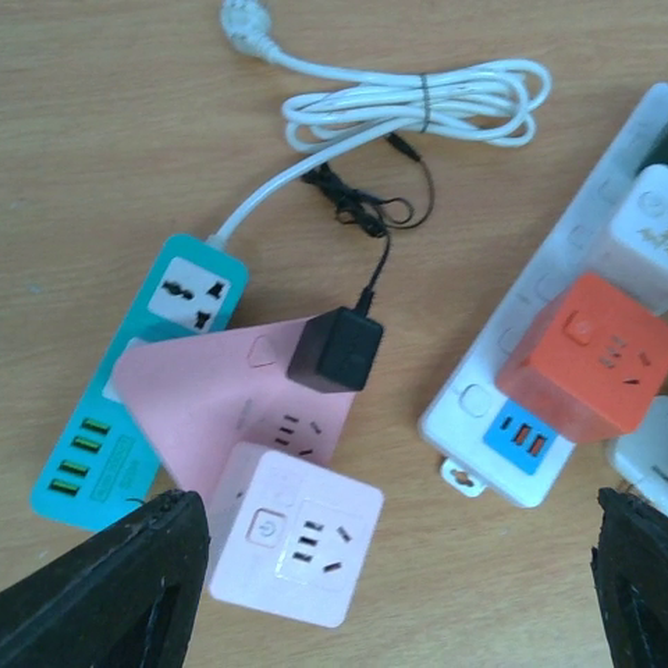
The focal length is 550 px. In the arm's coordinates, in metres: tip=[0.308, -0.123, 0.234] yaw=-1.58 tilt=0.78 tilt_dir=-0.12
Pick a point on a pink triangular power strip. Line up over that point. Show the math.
Pink triangular power strip: at (206, 393)
Spot straight below the gripper: (363, 515)
Error right in the image ≈ -0.079 m
Error up in the image ≈ 0.056 m
Image right, in the arm's axes = (cos(yaw), sin(yaw)) = (cos(-1.58), sin(-1.58)) = (-0.009, -1.000)
Image up, in the arm's axes = (-sin(yaw), cos(yaw)) = (1.000, -0.009)
Move = error right × image right + error up × image up = -0.079 × (-0.009, -1.000) + 0.056 × (1.000, -0.009) = (0.057, 0.078) m
Goal = tip + move = (0.308, -0.123) + (0.057, 0.078) = (0.365, -0.045) m
Length of the move = √(0.057² + 0.078²) = 0.097 m
Lined up to begin with (within 0.02 m)? 0.097 ≥ 0.02, so no
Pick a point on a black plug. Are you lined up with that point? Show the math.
Black plug: at (336, 351)
Spot straight below the gripper: (363, 515)
Error right in the image ≈ -0.015 m
Error up in the image ≈ 0.070 m
Image right, in the arm's axes = (cos(yaw), sin(yaw)) = (cos(-1.58), sin(-1.58)) = (-0.009, -1.000)
Image up, in the arm's axes = (-sin(yaw), cos(yaw)) = (1.000, -0.009)
Move = error right × image right + error up × image up = -0.015 × (-0.009, -1.000) + 0.070 × (1.000, -0.009) = (0.070, 0.014) m
Goal = tip + move = (0.308, -0.123) + (0.070, 0.014) = (0.378, -0.109) m
Length of the move = √(0.070² + 0.014²) = 0.071 m
Lined up (within 0.02 m)? 0.071 ≥ 0.02, so no
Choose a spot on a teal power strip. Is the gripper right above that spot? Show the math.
Teal power strip: at (100, 469)
Spot straight below the gripper: (363, 515)
Error right in the image ≈ -0.129 m
Error up in the image ≈ 0.020 m
Image right, in the arm's axes = (cos(yaw), sin(yaw)) = (cos(-1.58), sin(-1.58)) = (-0.009, -1.000)
Image up, in the arm's axes = (-sin(yaw), cos(yaw)) = (1.000, -0.009)
Move = error right × image right + error up × image up = -0.129 × (-0.009, -1.000) + 0.020 × (1.000, -0.009) = (0.021, 0.129) m
Goal = tip + move = (0.308, -0.123) + (0.021, 0.129) = (0.329, 0.006) m
Length of the move = √(0.021² + 0.129²) = 0.131 m
Lined up (within 0.02 m)? 0.131 ≥ 0.02, so no
